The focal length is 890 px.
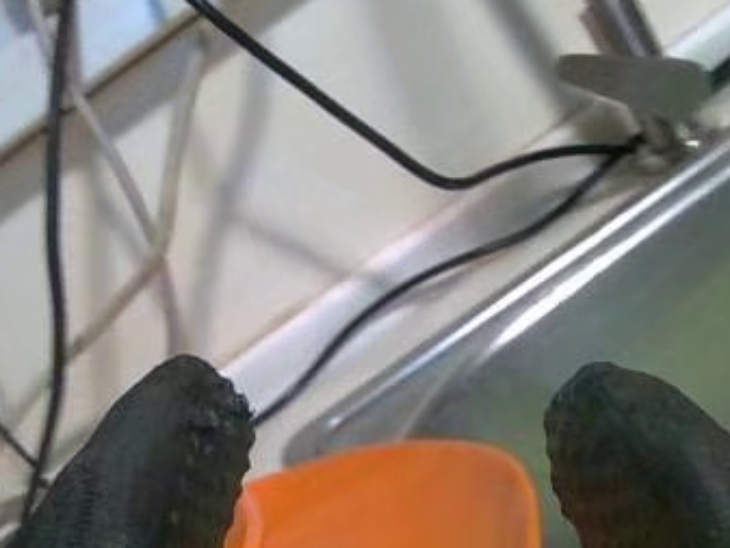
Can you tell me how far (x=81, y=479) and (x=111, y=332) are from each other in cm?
44.0

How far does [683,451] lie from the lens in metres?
0.08

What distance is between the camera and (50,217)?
39.7 cm

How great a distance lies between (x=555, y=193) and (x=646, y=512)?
0.44m

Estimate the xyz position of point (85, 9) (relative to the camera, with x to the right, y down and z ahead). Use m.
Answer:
(-0.138, -0.130, 0.439)

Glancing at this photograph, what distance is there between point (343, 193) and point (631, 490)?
0.43 meters

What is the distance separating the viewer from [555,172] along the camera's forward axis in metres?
0.51

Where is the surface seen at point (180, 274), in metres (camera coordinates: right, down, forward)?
(-0.106, 0.000, 0.500)

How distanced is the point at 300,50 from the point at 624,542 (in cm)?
43.4

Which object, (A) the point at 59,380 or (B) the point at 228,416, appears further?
(A) the point at 59,380

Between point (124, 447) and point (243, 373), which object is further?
point (243, 373)

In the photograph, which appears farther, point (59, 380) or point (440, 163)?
point (440, 163)

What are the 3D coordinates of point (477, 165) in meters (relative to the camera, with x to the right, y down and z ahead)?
(0.065, -0.062, 0.521)

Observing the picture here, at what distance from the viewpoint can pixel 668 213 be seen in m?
0.44

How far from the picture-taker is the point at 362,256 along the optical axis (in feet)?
1.70

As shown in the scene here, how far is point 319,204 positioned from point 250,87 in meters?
0.07

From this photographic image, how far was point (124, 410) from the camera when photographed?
0.285 feet

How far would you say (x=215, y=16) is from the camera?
38.7 centimetres

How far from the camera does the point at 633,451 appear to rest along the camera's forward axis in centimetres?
8.6

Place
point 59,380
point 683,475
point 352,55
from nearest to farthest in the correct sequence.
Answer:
point 683,475 < point 59,380 < point 352,55

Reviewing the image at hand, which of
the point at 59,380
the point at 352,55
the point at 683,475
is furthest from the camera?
the point at 352,55

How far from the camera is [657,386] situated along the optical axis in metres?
0.10

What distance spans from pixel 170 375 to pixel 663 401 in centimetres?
5.2
